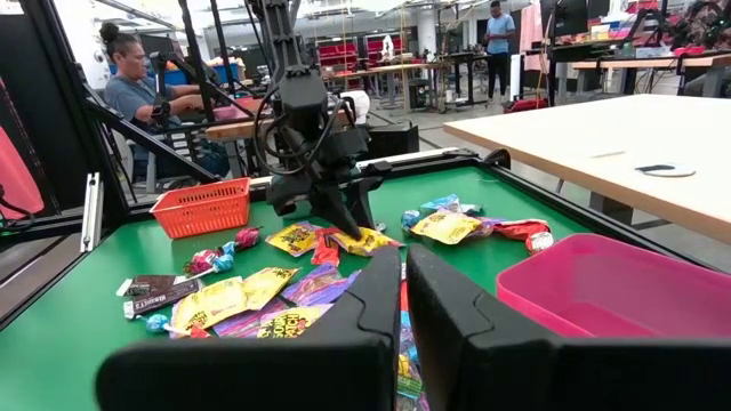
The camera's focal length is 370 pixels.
- Which way in the onboard image, up or down, gets the tool pointing at the translucent pink plastic bin seen at (597, 289)?
- down
- What's the range from the camera to the translucent pink plastic bin seen at (597, 289)? (Unit: m)
- about 0.344 meters
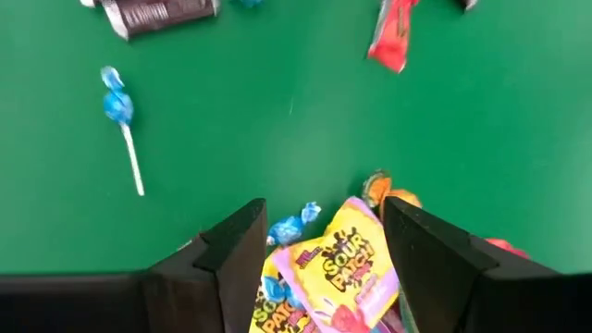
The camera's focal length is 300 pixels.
- Which way in the onboard image, up or down, gets the tool pointing at the blue lollipop seen at (117, 105)?
- up
- What's the range from the camera to the small blue-wrapped sweet seen at (287, 230)? (Unit: m)
- about 0.215 meters
